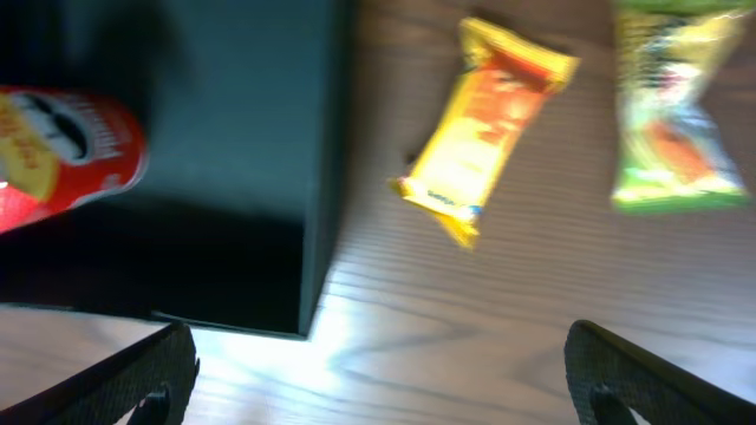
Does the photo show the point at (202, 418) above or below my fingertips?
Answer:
The point at (202, 418) appears below the fingertips in the photo.
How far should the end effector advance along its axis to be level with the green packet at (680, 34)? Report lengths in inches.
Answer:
I'd say 5.6in.
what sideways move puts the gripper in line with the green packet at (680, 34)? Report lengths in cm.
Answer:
15.5cm right or so.
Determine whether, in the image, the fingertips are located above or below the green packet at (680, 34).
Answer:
In the image, the fingertips are below the green packet at (680, 34).
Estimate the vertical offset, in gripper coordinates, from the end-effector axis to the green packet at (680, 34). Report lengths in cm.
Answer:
You'd move 7.2cm up.
